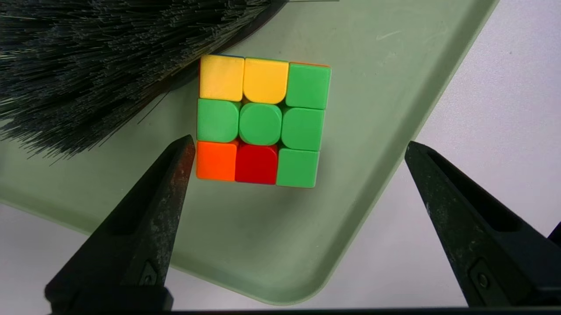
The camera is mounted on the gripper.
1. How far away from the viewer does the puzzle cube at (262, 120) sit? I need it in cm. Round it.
about 12 cm
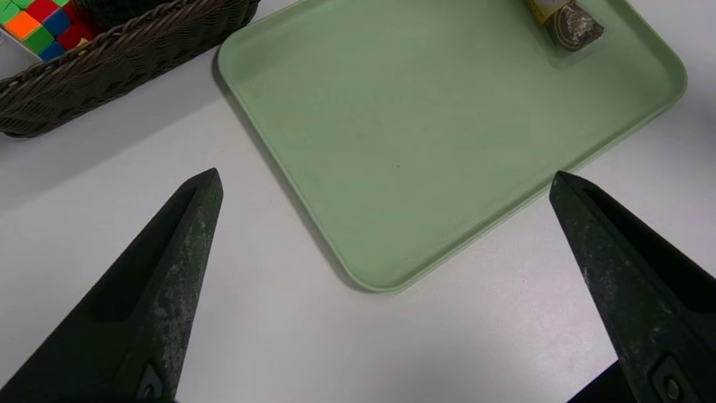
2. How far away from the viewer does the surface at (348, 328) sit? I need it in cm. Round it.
about 35 cm
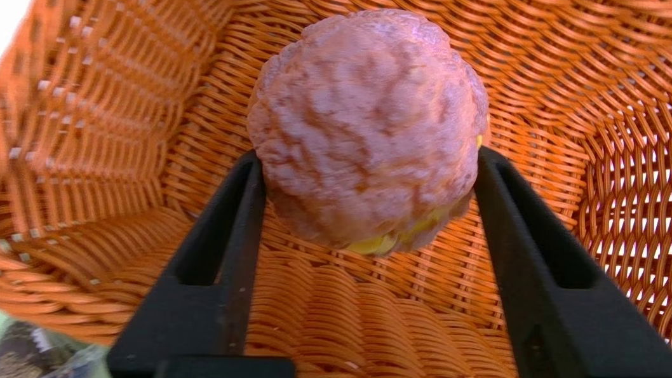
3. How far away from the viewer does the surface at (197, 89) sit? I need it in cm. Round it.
about 21 cm
